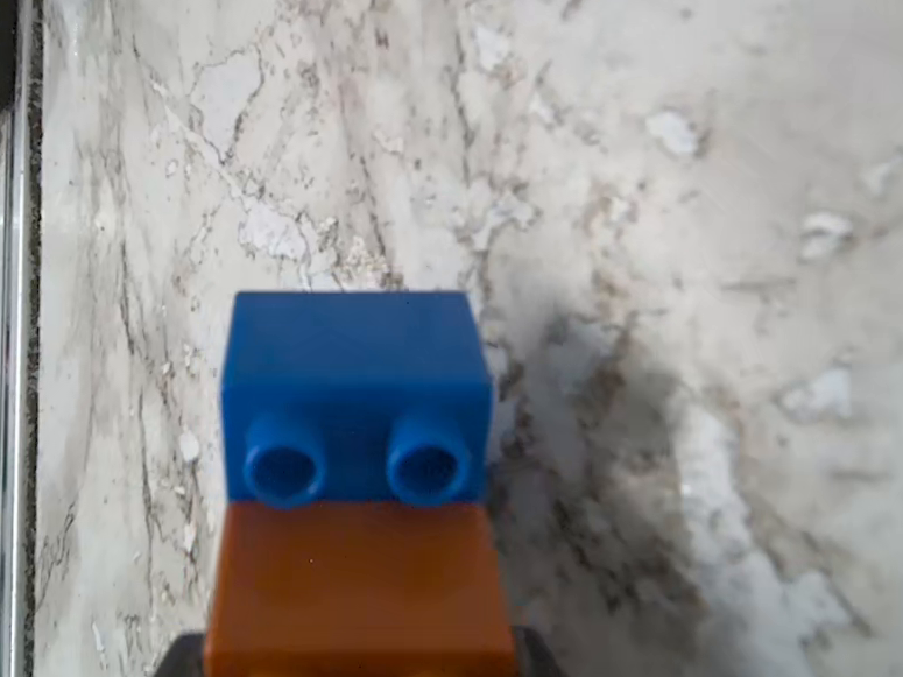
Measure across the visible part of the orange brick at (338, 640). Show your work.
Real size ≈ 3.1 cm
Edge pixels: (206, 638), (513, 643)
Size in the image = √((513 - 206)² + (643 - 638)²) = 307 px
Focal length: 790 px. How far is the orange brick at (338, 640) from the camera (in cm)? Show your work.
Depth = focal length · real size / size in the image = 790 · 3.1 / 307 = 8.0 cm
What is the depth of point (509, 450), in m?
0.11
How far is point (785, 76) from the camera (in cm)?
8.8
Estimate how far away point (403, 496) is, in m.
0.09
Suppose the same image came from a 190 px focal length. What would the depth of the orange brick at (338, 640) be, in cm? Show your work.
Depth = focal length · real size / size in the image = 190 · 3.1 / 307 = 1.9 cm
